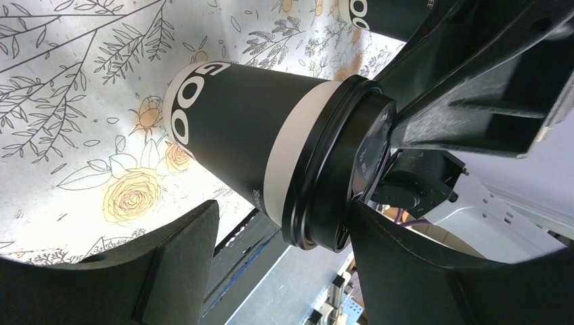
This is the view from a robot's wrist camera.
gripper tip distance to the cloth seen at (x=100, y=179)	0.10 metres.
